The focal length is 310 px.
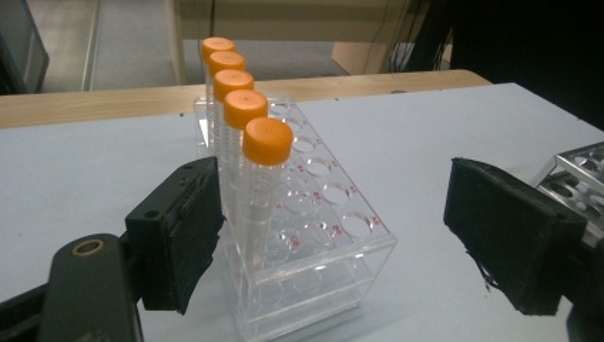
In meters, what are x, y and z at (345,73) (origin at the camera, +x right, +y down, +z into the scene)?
(0.309, -0.687, 2.176)

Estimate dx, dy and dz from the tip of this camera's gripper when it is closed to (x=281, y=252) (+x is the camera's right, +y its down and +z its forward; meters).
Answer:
(-0.020, 0.037, 0.037)

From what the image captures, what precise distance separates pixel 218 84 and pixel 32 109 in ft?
1.029

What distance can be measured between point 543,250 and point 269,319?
160 millimetres

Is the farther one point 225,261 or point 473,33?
point 473,33

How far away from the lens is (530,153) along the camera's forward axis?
0.395 meters

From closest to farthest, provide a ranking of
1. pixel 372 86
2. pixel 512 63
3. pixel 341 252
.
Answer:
pixel 341 252 < pixel 372 86 < pixel 512 63

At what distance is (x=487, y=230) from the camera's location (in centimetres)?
8.2

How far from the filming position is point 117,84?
1.653 m

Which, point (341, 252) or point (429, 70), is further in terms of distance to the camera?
point (429, 70)

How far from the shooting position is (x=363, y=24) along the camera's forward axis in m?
1.628

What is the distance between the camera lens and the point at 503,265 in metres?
0.077

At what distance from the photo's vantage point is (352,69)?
2.063 m

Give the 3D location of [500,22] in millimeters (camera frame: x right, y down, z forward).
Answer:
(764, -571, 1176)

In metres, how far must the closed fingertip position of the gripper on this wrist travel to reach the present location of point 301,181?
0.077

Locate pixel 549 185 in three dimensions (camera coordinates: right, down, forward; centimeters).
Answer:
(21.4, 1.3, 26.5)

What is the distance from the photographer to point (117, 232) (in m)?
0.218

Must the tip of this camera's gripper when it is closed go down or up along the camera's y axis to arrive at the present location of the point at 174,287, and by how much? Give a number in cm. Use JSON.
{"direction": "down", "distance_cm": 2.4}

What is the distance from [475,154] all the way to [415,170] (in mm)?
100

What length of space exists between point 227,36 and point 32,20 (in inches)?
36.20

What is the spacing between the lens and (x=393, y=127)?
390mm

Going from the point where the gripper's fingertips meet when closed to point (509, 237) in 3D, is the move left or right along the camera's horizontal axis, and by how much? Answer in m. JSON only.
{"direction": "right", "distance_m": 0.041}

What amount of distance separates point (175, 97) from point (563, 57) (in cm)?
121.1

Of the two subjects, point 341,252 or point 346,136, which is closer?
point 341,252

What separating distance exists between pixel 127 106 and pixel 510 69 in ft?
4.353

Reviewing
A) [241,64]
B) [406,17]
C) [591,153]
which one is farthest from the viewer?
[406,17]

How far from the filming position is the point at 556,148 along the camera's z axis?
0.413m
